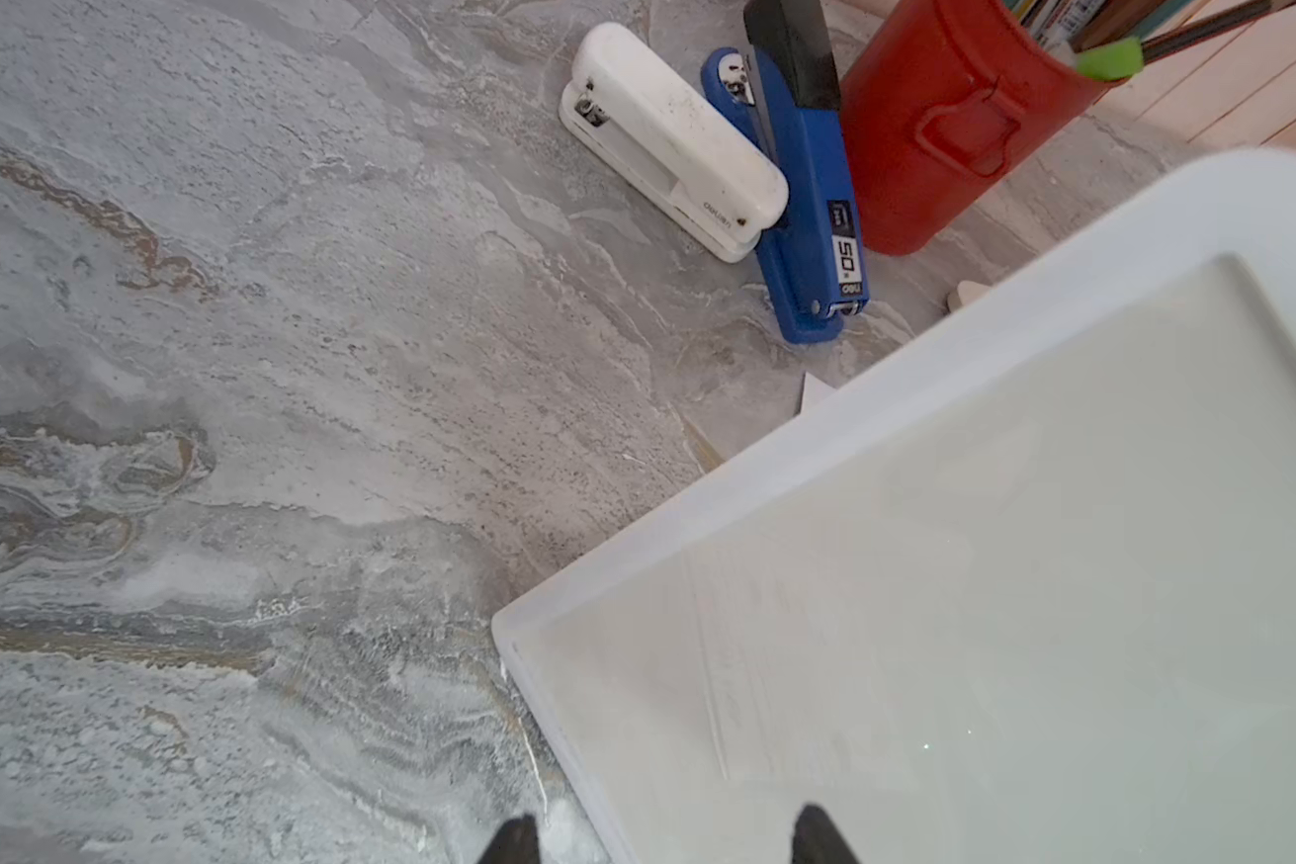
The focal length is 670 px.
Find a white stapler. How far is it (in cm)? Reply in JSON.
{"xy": [632, 108], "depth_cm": 27.2}
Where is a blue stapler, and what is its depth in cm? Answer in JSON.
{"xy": [770, 87], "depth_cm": 29.8}
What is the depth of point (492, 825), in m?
0.211
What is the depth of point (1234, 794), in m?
0.103
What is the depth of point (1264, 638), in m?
0.092
